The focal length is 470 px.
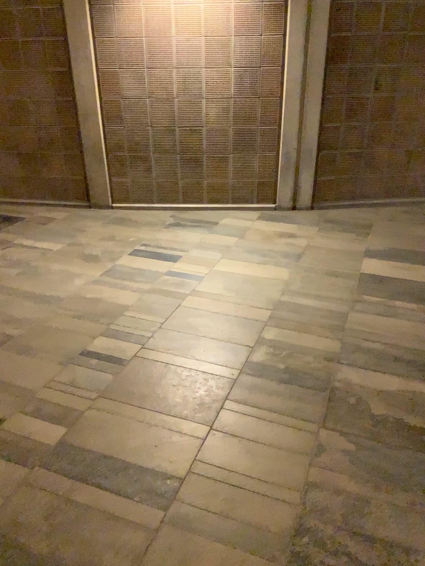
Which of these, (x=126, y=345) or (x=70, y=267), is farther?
(x=70, y=267)

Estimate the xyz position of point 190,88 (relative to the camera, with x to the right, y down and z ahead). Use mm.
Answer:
(-195, -1730, 4316)

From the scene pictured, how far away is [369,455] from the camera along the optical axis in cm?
196

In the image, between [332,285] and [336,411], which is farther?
[332,285]

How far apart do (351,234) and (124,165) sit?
7.54ft

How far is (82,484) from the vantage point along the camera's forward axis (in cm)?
186

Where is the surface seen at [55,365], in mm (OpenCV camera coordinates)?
(-847, 478, 2551)

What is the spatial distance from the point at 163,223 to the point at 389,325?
2365mm

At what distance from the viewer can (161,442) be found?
6.72 ft

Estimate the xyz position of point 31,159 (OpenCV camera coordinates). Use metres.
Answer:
(-1.82, -1.19, 4.74)

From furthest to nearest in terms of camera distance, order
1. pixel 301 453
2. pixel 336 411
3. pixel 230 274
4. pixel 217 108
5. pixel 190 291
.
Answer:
pixel 217 108, pixel 230 274, pixel 190 291, pixel 336 411, pixel 301 453

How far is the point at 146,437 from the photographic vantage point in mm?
2070

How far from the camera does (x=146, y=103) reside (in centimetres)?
439

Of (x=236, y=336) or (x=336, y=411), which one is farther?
(x=236, y=336)

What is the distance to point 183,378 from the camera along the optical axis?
245 centimetres

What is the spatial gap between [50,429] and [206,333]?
1.03m

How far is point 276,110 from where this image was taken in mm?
4363

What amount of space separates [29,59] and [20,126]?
24.5 inches

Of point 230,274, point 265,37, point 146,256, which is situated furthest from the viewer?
point 265,37

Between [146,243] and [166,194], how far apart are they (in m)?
0.94

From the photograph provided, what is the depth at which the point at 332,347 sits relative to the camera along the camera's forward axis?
2674mm

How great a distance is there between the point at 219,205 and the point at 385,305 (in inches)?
87.2

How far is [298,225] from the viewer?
4.40 metres
